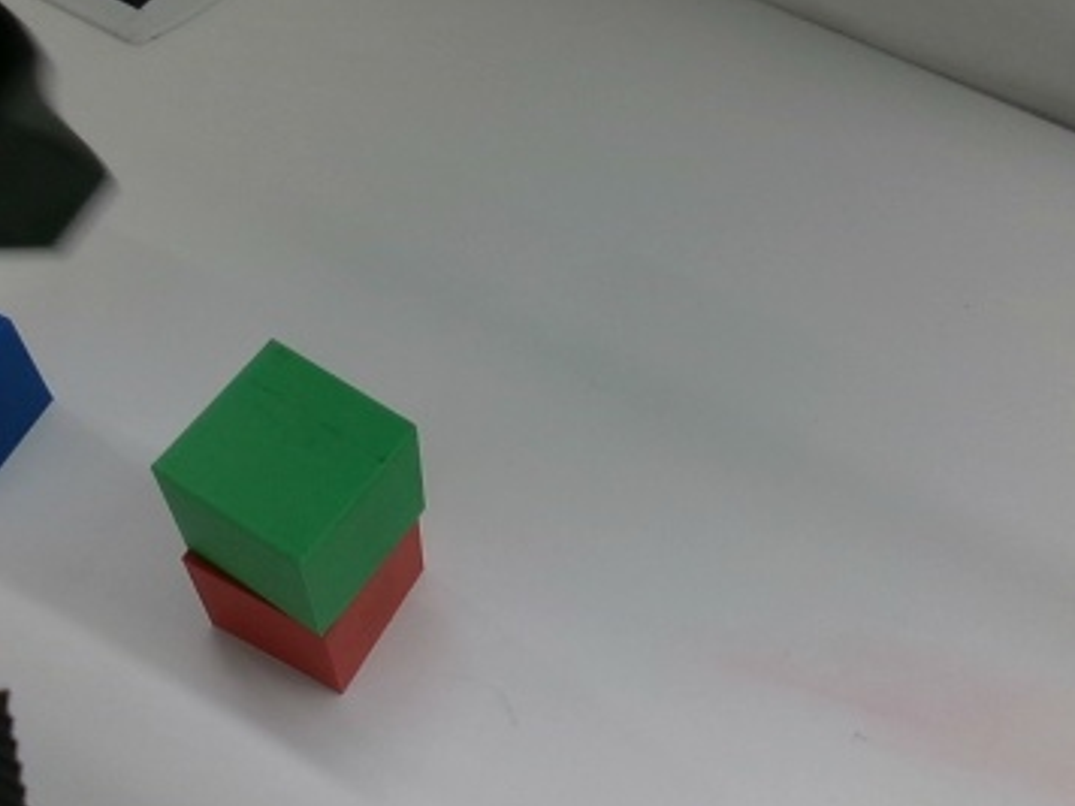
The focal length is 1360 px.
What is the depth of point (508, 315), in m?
0.52
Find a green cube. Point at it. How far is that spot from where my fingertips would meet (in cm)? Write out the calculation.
Where the fingertips would meet: at (604, 772), depth ≈ 11.9 cm
Green cube: at (291, 469), depth ≈ 36.4 cm
Forward = object depth - fingertip depth = 36.4 - 11.9 = 24.5 cm
Right of the fingertips ≈ -7.0 cm
Down from the fingertips ≈ -1.5 cm
Straight-line distance = √(forward² + right² + down²) = √(24.5² + (-7.0)² + (-1.5)²) = 25.5 cm
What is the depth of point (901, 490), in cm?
48.4
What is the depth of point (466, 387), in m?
0.50
